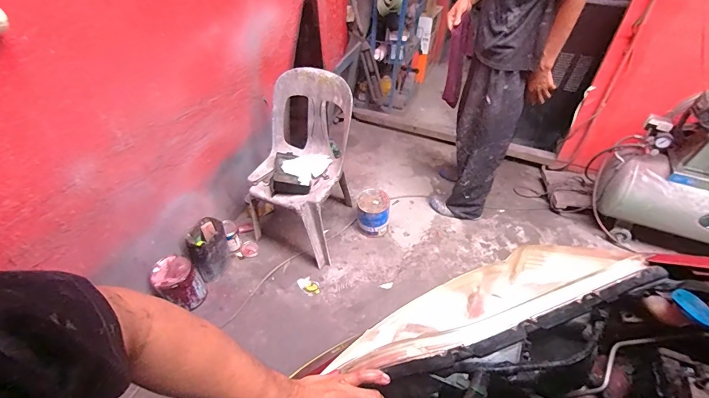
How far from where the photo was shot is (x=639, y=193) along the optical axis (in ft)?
5.299

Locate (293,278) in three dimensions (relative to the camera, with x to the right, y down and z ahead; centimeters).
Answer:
(-29.5, 38.3, 173.2)

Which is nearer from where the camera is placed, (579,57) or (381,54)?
(579,57)

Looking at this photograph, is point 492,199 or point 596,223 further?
point 492,199

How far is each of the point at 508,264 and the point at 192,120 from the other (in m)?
1.353

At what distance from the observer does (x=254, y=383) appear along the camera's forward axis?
0.434 m

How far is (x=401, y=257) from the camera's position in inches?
71.10

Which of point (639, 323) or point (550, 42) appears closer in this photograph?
point (639, 323)

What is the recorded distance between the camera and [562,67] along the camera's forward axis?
6.571 feet

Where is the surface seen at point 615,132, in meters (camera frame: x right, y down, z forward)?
(1.396, -0.356, 1.916)

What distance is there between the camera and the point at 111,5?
1.091 m

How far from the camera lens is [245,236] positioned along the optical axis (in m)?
1.931

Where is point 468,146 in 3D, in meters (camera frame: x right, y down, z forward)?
(0.527, -0.240, 1.650)

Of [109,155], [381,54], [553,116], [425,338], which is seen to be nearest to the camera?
[425,338]

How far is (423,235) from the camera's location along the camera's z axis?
1.915 m

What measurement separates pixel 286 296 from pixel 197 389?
1287 millimetres

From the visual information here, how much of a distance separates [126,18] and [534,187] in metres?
2.138

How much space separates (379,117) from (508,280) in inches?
83.70

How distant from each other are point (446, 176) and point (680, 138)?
42.65 inches

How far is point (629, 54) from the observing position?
171.2 centimetres

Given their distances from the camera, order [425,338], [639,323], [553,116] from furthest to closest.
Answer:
[553,116], [639,323], [425,338]

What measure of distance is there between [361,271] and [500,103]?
3.213ft

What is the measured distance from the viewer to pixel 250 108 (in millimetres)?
1809
